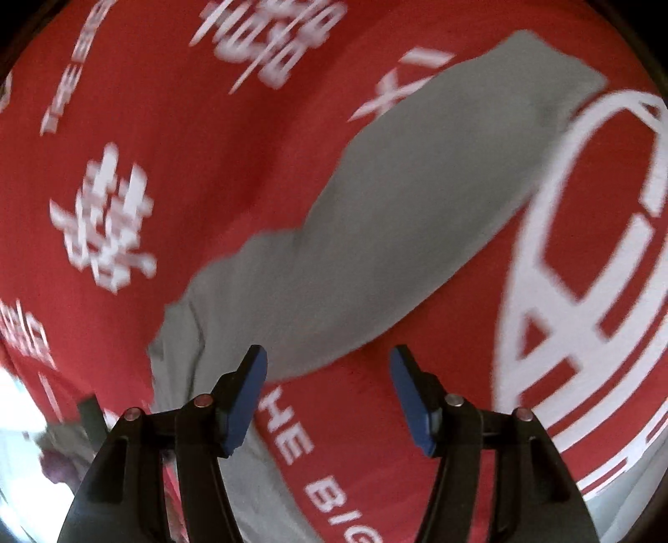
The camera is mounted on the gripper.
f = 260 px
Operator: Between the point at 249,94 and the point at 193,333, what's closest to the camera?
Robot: point at 249,94
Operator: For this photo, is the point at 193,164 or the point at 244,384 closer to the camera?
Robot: point at 244,384
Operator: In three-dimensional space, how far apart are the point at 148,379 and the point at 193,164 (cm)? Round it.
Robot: 54
